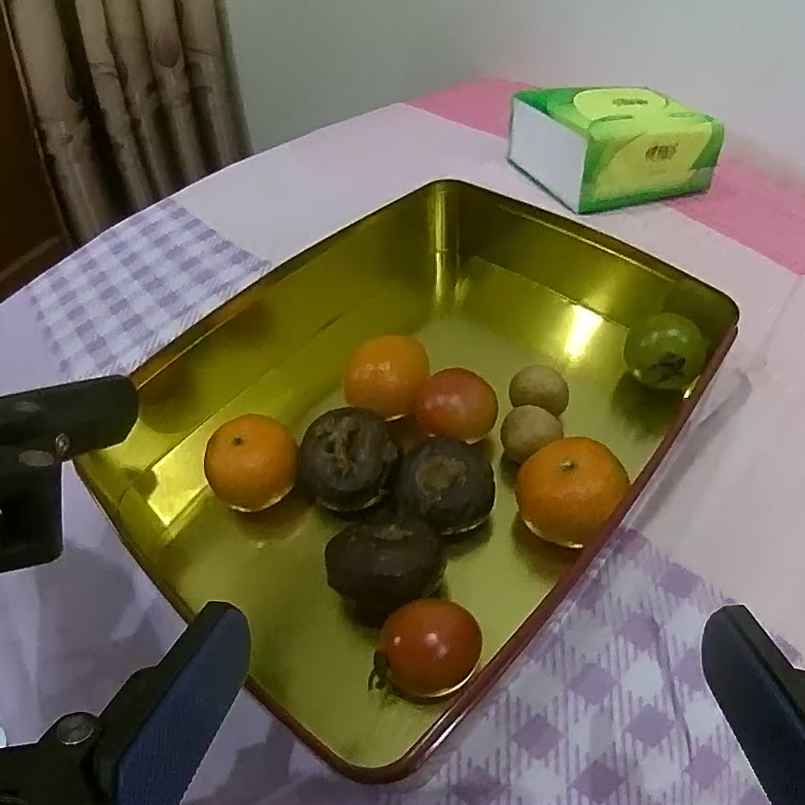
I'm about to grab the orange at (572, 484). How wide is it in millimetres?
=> 35
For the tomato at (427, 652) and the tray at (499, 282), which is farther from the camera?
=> tray
